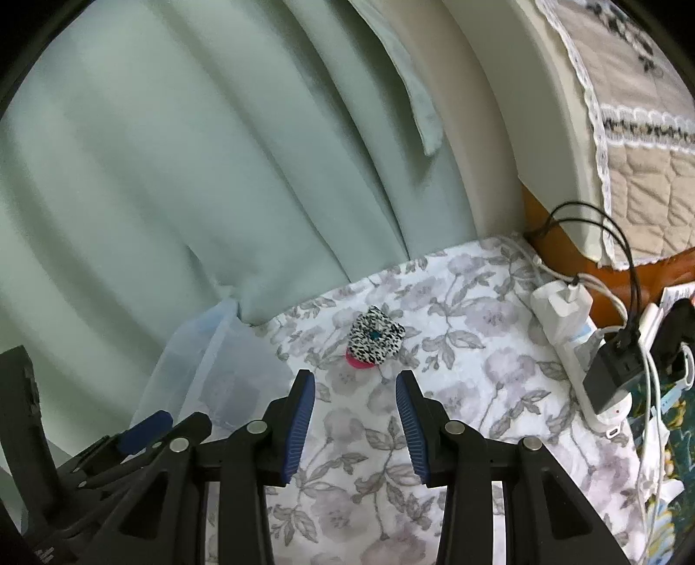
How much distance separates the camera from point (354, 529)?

approx. 21.3 cm

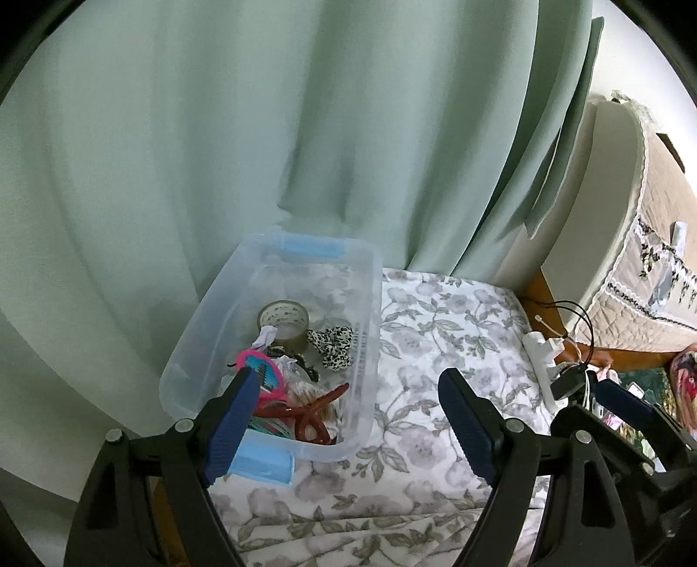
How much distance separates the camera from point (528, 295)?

approx. 55.5 cm

